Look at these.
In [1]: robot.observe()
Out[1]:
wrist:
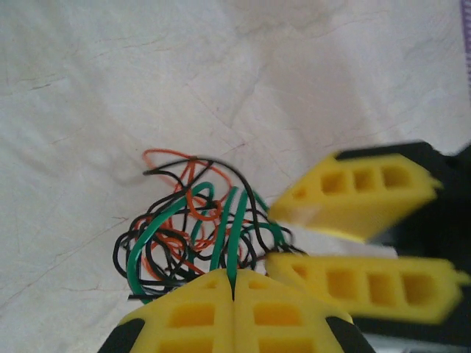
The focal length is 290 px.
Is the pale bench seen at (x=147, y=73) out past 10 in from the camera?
Nope

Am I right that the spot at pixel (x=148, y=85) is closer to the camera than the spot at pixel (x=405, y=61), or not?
Yep

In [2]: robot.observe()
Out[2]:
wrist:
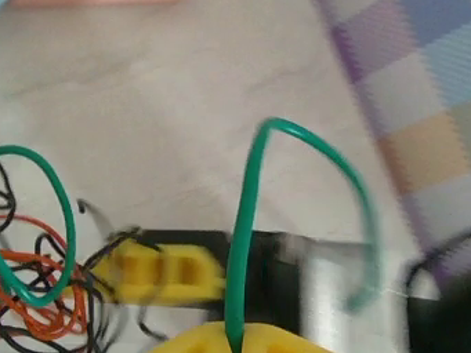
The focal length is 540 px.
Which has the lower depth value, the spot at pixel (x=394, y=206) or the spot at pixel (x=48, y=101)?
the spot at pixel (x=48, y=101)

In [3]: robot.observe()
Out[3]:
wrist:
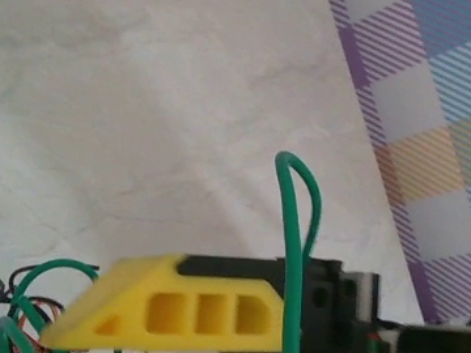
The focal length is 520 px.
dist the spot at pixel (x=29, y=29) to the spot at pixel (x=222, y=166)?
Roughly 6.8 in.

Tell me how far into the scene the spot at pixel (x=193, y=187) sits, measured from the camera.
16.1 in or so.

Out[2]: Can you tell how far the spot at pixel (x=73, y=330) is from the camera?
Roughly 13.2 in.

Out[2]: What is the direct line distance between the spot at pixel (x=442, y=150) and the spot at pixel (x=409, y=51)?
Just about 5.5 in.

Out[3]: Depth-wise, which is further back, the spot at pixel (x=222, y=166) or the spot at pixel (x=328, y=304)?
My answer is the spot at pixel (x=222, y=166).

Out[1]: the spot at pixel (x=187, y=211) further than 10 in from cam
Nope

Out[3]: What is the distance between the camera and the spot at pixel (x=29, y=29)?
Roughly 13.7 in.

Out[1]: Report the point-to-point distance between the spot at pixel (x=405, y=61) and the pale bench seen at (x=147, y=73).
About 12.9 in.

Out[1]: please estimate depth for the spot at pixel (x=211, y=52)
Maybe 7.7 in.

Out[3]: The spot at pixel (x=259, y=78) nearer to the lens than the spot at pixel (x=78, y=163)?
Nope

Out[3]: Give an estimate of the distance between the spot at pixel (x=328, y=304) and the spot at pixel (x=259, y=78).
~15.1 in

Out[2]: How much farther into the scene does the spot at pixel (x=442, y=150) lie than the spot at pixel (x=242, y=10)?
4.9 in.

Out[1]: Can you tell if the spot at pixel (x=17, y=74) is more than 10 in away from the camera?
Nope

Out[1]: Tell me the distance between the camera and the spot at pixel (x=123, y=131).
Maybe 6.4 in.

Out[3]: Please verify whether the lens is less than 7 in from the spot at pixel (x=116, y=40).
Nope

